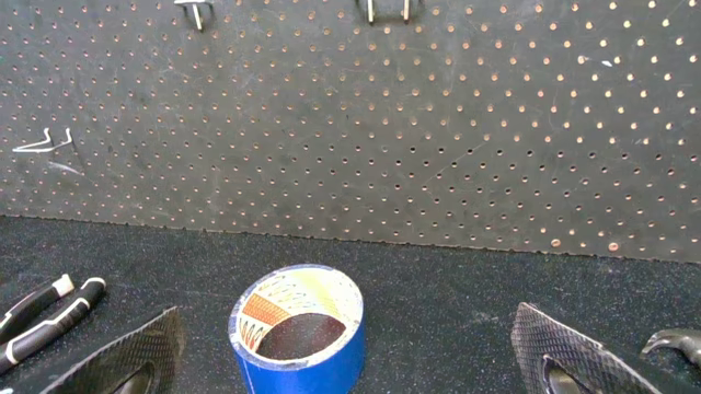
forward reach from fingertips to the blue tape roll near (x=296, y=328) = 0.133 metres
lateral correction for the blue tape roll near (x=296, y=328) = left
